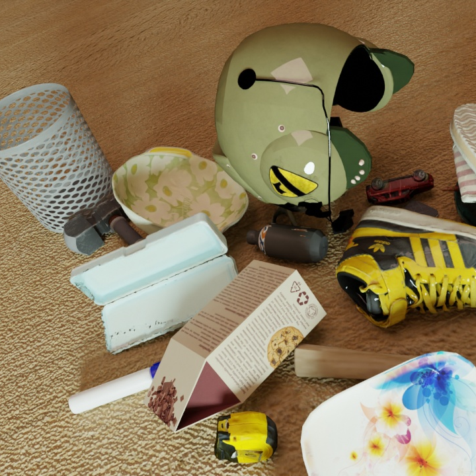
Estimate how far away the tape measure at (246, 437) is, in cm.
61.9
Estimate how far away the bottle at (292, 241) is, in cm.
80.2
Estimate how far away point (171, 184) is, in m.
0.832
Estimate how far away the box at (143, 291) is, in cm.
75.9
